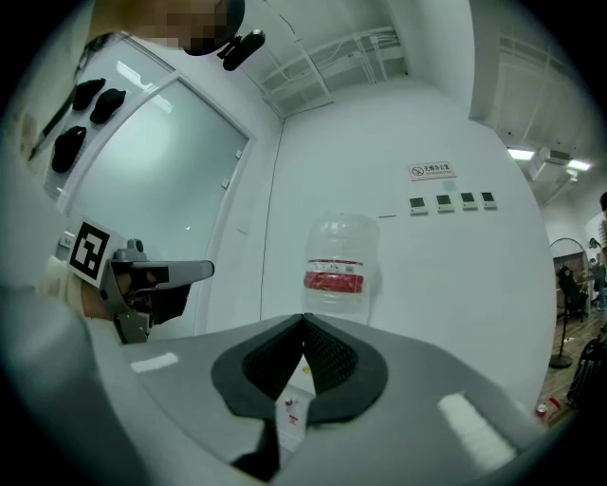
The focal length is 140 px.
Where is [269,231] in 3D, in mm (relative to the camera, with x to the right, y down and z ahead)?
(-245, -71, 1008)

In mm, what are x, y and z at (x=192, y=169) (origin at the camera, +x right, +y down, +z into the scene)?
(-799, -511, 805)

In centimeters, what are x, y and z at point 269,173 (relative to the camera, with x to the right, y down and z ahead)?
(-32.6, -64.8, 127.2)

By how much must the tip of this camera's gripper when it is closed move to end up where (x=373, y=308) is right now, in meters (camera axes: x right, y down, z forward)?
(0.310, 0.241, 0.450)

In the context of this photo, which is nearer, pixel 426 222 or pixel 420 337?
pixel 420 337

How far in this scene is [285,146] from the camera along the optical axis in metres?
1.328

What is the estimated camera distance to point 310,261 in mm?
514

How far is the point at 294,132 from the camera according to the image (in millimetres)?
1369

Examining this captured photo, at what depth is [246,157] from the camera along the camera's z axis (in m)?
1.152

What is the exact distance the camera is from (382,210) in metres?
0.676

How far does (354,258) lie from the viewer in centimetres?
45.4

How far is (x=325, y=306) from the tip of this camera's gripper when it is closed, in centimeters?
35.8

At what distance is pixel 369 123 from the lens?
0.911 m

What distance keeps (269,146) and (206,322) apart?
5.670 feet

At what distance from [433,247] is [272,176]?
1287mm

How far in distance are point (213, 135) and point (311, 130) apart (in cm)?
91.8

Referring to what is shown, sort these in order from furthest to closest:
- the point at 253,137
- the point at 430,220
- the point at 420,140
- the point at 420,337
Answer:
the point at 253,137, the point at 420,140, the point at 430,220, the point at 420,337

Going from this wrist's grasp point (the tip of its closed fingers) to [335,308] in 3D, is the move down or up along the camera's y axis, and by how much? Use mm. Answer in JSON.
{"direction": "down", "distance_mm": 154}

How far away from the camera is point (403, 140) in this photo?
0.726 meters

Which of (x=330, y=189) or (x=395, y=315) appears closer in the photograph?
(x=395, y=315)

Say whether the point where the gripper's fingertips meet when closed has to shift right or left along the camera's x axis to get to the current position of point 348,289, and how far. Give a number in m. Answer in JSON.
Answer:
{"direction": "right", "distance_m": 0.147}

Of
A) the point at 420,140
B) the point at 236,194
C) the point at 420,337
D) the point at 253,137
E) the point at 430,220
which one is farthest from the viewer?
the point at 253,137

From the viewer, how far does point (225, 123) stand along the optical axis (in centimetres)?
100.3

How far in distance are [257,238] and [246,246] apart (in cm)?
12.9

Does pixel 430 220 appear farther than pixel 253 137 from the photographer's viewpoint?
No

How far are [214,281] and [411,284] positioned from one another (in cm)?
111.8

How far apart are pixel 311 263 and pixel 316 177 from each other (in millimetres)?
711
